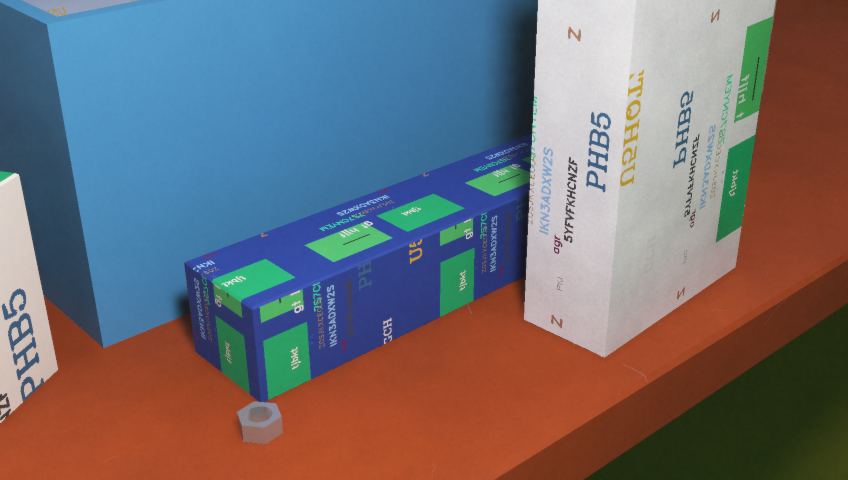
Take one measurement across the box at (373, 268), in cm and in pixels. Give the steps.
Real size ≈ 5.5 cm
Endpoints: (348, 201), (398, 336)
Apparent size = √((398 - 348)² + (336 - 201)²) = 144 px
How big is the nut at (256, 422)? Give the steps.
Real size ≈ 1.4 cm
Endpoints: (238, 424), (281, 420)
Apparent size = √((281 - 238)² + (424 - 420)²) = 43 px
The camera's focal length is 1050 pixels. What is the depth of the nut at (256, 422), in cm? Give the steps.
Depth = focal length × real size / apparent size = 1050 × 1.4 / 43 = 34.2 cm
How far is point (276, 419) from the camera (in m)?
0.334
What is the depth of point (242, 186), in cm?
40.1
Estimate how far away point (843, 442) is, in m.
1.019
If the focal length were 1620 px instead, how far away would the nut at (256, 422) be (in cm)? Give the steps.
Depth = focal length × real size / apparent size = 1620 × 1.4 / 43 = 52.7 cm
